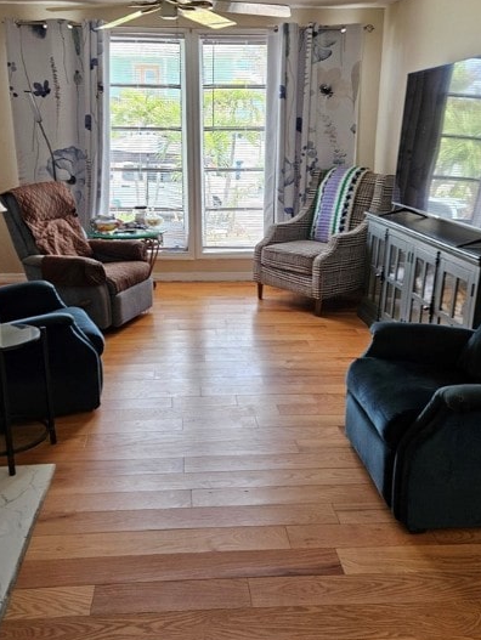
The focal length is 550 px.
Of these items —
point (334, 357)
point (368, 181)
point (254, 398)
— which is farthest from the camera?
point (368, 181)

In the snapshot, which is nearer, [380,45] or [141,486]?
[141,486]

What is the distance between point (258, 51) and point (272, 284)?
217 cm

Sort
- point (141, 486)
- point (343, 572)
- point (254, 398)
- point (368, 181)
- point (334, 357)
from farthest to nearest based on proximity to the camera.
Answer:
1. point (368, 181)
2. point (334, 357)
3. point (254, 398)
4. point (141, 486)
5. point (343, 572)

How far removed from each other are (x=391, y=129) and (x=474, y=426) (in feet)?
11.4

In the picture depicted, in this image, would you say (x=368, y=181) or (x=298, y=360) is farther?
(x=368, y=181)

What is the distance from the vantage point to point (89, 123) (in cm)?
469

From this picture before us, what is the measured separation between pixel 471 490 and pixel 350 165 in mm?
3620

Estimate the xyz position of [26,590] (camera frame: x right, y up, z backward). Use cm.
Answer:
(-71, -90, -184)

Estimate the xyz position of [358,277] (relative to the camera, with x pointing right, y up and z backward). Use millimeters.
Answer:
(946, 349, -4492)

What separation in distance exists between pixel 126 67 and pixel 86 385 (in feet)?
10.8

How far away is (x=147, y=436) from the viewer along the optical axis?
2.76 metres

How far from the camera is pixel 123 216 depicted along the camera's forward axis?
5.16 m

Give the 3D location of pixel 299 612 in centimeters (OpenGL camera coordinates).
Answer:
(18, -92, -182)

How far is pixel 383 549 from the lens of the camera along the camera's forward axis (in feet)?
6.84

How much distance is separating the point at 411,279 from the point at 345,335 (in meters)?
0.72

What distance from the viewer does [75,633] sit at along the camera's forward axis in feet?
5.61

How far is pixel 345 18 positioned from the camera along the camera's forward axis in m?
4.83

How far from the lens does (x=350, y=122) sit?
4959 mm

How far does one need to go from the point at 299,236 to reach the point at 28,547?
3.56 meters

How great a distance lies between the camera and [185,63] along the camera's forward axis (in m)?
4.82

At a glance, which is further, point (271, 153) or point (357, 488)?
point (271, 153)

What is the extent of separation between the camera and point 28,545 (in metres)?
2.03
